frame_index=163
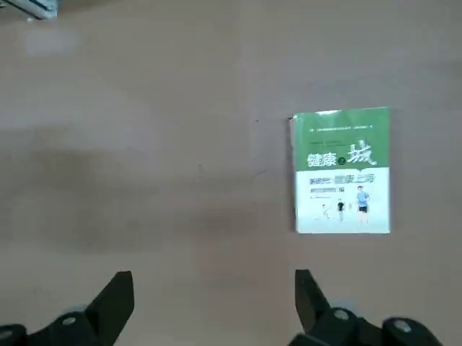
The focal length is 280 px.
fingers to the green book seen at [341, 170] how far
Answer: 17.4 in
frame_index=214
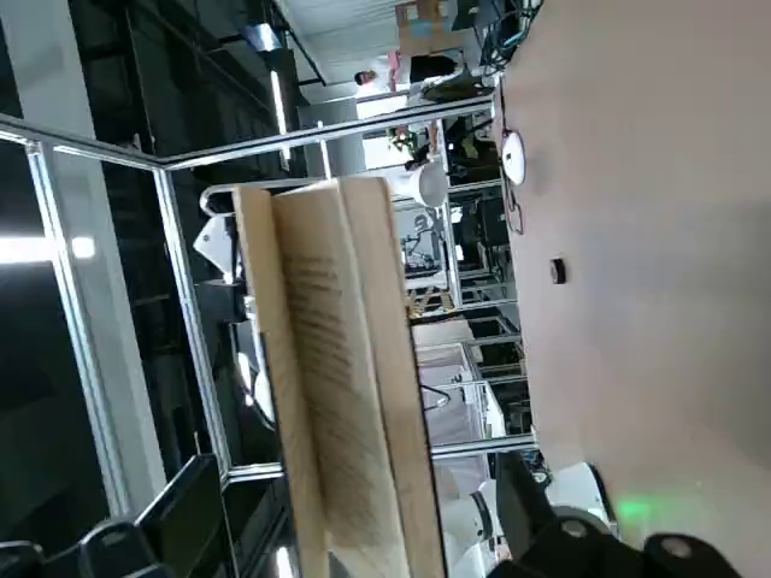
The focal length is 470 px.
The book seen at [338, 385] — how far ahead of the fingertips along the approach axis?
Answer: 1.2 in
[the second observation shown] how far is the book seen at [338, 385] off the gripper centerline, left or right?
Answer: Left 0.4 in
